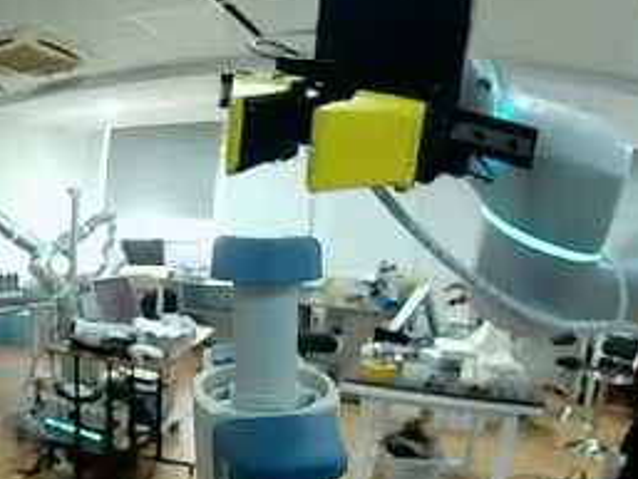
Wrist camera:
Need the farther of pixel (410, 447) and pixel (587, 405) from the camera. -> pixel (587, 405)
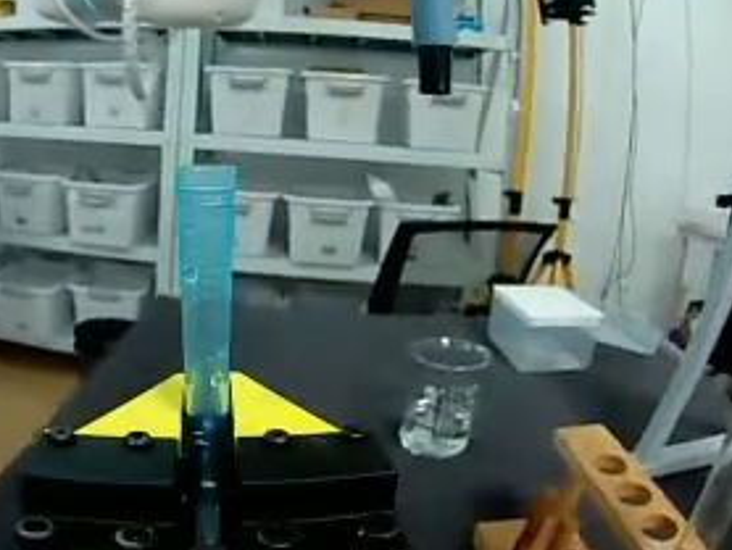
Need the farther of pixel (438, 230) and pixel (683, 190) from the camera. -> pixel (683, 190)
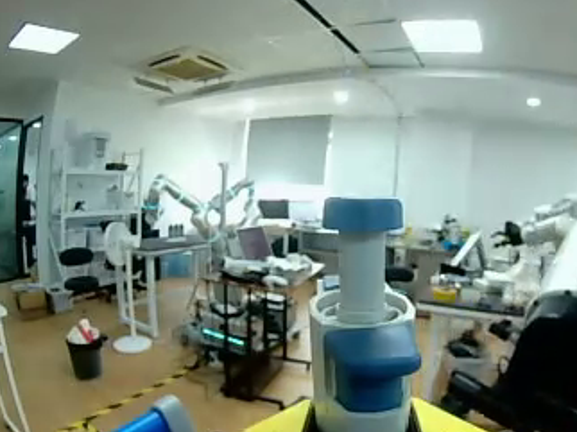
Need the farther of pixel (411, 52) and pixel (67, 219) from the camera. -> pixel (67, 219)
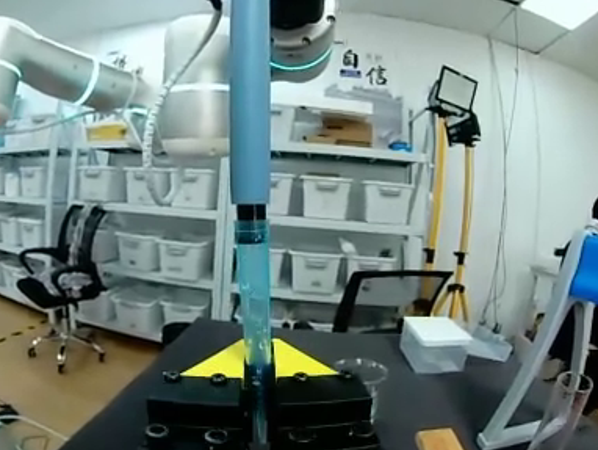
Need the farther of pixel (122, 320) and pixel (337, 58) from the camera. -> pixel (337, 58)
